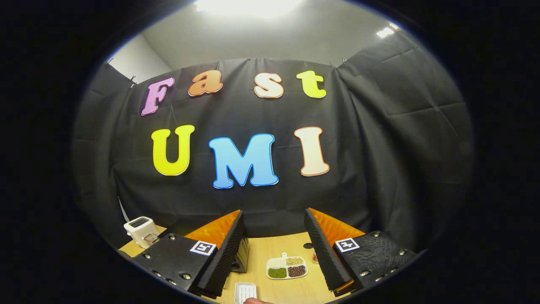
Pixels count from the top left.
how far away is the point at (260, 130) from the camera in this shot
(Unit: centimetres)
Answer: 70 centimetres
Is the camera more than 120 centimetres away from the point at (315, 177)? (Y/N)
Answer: N
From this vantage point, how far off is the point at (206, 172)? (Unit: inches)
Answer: 25 inches
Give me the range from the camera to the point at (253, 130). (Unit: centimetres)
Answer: 69 centimetres
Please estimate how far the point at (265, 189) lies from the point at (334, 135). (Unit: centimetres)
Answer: 54 centimetres
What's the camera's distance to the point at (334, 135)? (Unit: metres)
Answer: 0.75 metres
